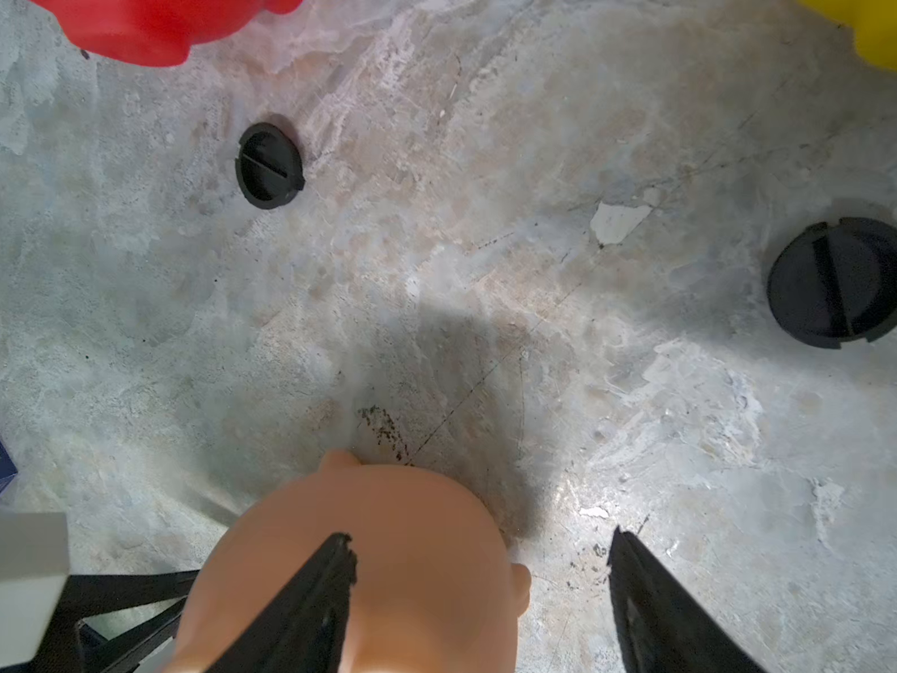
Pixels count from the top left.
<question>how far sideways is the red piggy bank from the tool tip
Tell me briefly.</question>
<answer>Should be 0.111 metres left.</answer>
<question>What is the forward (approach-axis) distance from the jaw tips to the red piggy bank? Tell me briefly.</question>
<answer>Approximately 0.090 metres.</answer>
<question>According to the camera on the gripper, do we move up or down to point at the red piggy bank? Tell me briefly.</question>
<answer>Needs to go up.</answer>
